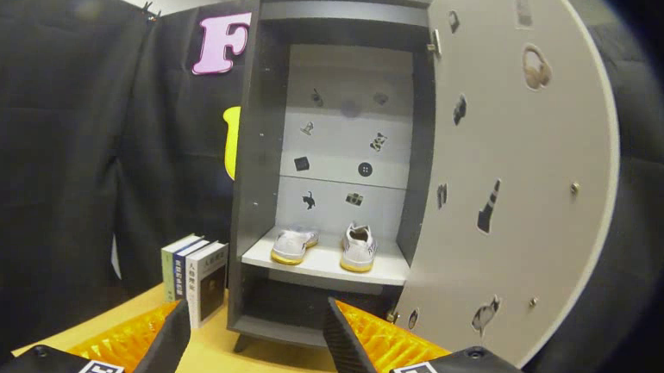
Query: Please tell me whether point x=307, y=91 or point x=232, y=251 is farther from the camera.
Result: point x=307, y=91
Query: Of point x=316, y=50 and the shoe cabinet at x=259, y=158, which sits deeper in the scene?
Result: point x=316, y=50
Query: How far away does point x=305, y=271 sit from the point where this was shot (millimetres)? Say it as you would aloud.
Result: four hundred ninety-two millimetres
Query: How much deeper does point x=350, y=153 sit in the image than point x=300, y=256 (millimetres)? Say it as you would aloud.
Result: two hundred forty-two millimetres
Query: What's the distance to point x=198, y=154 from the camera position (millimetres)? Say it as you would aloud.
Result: eight hundred fifty-four millimetres
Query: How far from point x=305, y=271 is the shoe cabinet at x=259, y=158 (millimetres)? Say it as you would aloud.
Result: two hundred seventy-five millimetres
